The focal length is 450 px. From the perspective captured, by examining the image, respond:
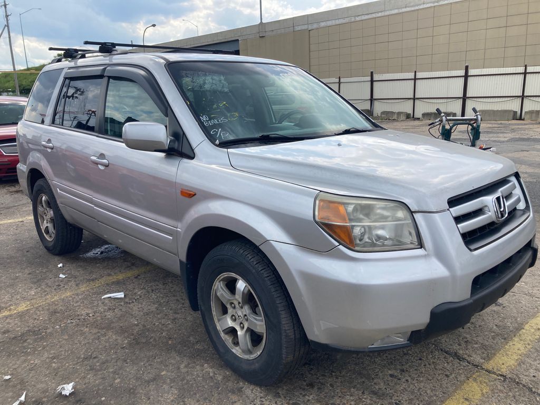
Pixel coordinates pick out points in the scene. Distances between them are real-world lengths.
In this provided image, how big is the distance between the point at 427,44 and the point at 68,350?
91.9ft

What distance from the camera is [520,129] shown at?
1598 cm

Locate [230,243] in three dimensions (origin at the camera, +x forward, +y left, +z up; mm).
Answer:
(2469, 216, -225)

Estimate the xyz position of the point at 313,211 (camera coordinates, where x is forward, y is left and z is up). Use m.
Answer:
(2.09, -0.20, -0.04)

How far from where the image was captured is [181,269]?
289 cm

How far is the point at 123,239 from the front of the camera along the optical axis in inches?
137

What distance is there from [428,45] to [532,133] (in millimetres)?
14274

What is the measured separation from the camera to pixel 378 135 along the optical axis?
10.3ft

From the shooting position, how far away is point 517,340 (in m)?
2.93

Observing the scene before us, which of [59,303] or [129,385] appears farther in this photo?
[59,303]

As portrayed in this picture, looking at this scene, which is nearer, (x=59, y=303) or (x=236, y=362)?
(x=236, y=362)

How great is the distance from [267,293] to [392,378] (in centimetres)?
98

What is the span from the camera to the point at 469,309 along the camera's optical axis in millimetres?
2066

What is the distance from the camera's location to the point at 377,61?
29391 millimetres

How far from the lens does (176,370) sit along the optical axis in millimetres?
2734

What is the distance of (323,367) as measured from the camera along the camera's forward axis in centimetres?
274

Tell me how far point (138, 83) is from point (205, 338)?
1.85 metres

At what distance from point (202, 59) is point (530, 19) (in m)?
25.3

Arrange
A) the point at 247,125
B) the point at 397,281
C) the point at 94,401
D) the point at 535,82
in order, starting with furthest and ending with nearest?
1. the point at 535,82
2. the point at 247,125
3. the point at 94,401
4. the point at 397,281

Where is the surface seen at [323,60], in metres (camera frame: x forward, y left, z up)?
(32.47, -3.82, 10.14)

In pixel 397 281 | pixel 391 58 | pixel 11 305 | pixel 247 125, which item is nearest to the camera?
pixel 397 281

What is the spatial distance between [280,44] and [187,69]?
111ft

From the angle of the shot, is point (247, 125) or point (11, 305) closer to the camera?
point (247, 125)
